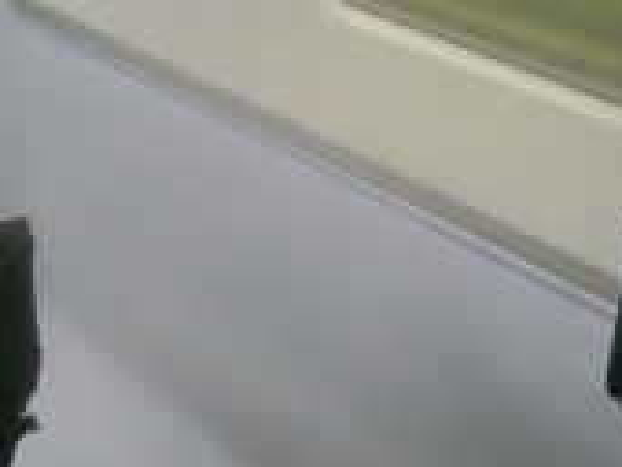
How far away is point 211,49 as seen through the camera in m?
0.270

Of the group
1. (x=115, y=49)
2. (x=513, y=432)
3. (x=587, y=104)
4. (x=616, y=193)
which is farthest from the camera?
(x=115, y=49)

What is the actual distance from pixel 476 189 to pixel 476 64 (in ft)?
0.172

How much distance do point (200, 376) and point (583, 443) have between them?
0.092 meters

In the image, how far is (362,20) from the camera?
0.897 feet

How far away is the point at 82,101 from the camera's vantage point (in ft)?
0.921

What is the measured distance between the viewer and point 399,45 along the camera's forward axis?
0.861 feet

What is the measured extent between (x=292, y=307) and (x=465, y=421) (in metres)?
0.054

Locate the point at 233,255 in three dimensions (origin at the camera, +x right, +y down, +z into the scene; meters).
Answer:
(-0.023, 0.006, 0.229)

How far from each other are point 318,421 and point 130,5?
177 millimetres

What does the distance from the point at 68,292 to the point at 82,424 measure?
0.044 meters

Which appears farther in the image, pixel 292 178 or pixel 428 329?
pixel 292 178

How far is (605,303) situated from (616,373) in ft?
0.362

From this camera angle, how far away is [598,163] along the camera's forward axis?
221mm

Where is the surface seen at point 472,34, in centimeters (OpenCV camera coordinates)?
(4.9, -6.1, 25.1)

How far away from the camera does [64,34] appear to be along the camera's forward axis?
0.304 m

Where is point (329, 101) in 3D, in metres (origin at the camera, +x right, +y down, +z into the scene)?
(0.005, -0.041, 0.248)

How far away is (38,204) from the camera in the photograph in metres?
0.249

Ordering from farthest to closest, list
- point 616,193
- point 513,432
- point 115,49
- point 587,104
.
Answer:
1. point 115,49
2. point 587,104
3. point 616,193
4. point 513,432

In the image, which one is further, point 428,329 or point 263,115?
point 263,115

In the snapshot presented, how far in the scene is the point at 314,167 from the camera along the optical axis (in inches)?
9.80

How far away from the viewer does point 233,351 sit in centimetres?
20.8

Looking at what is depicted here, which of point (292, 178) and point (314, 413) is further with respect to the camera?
point (292, 178)
